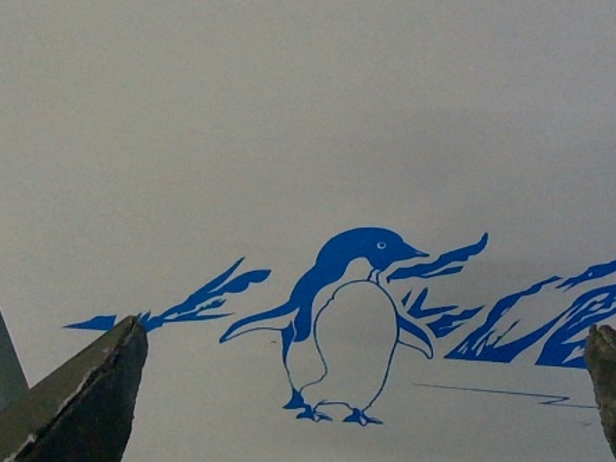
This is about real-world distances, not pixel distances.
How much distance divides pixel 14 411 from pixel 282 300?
0.20 metres

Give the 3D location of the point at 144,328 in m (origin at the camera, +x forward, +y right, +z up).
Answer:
(0.286, -0.084, -0.050)

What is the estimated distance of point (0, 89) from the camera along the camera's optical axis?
227mm

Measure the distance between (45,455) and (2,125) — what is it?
206mm

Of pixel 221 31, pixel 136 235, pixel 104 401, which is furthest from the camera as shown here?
pixel 136 235

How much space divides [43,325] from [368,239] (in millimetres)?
179

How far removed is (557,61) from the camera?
0.646ft

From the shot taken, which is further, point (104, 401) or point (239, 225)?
point (239, 225)

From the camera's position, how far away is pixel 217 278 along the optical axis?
0.865ft

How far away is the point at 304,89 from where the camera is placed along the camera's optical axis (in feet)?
0.70

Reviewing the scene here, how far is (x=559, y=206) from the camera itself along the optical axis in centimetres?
22.5

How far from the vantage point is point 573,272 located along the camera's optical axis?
24.1 cm

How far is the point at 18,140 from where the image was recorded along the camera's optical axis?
9.39 inches

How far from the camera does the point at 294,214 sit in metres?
0.24

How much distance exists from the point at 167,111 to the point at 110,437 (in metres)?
0.16

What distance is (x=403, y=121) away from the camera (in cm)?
21.4

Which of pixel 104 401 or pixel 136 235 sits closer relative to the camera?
pixel 104 401

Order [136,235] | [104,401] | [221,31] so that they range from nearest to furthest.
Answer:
[104,401]
[221,31]
[136,235]

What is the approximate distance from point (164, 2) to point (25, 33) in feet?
0.19

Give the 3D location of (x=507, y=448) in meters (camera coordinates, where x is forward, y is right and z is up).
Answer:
(0.307, 0.111, -0.121)

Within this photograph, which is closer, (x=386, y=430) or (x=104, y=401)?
(x=104, y=401)

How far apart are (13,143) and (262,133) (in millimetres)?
111

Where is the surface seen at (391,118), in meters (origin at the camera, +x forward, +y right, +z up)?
(0.214, 0.033, 0.044)
